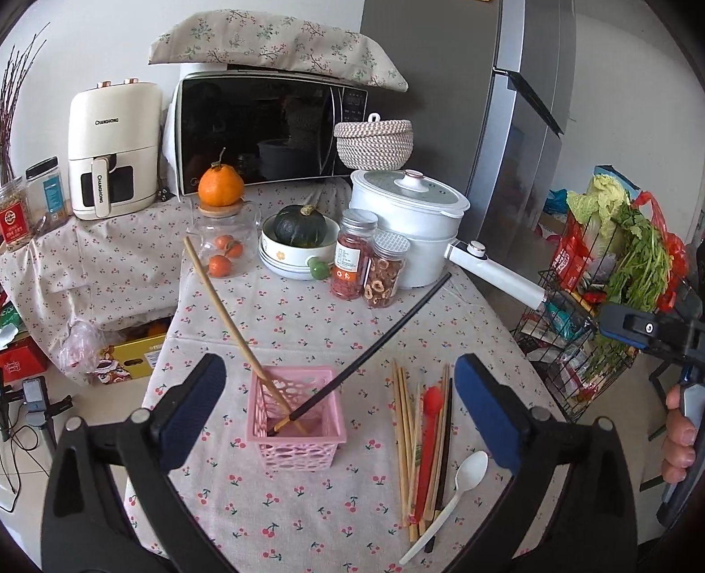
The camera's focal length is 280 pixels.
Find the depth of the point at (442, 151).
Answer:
26.0 in
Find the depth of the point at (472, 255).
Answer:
18.1 in
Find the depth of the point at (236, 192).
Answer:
16.2 in
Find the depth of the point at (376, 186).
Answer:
18.0 in
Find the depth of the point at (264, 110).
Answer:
18.1 in
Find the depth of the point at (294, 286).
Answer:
19.0 in
